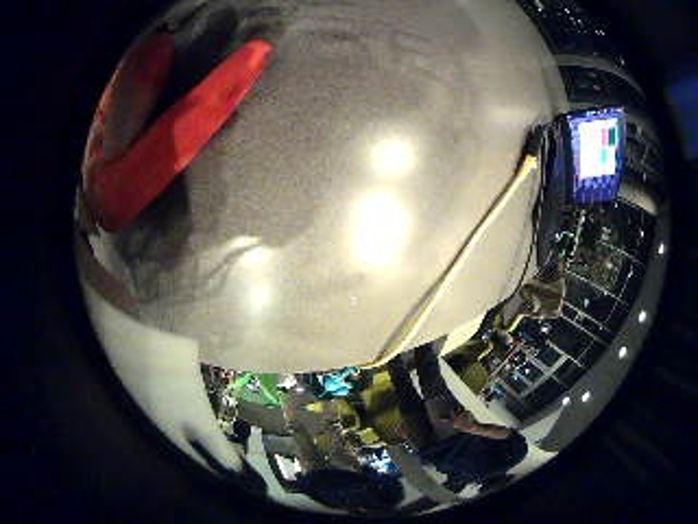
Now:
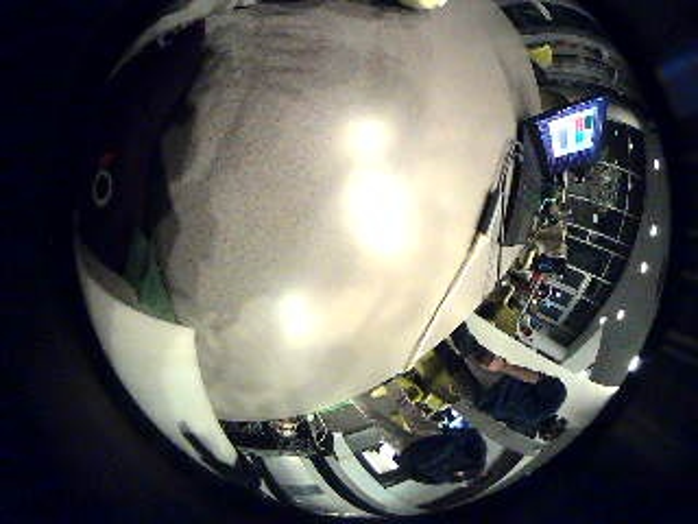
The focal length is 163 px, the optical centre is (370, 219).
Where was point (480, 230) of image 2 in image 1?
[525, 153]
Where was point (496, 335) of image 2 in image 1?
[462, 387]
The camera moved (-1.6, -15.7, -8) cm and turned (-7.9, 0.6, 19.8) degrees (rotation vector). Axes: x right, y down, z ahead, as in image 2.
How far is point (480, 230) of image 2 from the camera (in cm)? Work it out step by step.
Same point in image 1: (525, 153)
Lens distortion: too large to triangulate
Estimated depth ~ 19.3 cm
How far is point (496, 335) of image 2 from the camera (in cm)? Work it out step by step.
Same point in image 1: (462, 387)
Lens distortion: too large to triangulate
Estimated depth ~ 135.9 cm
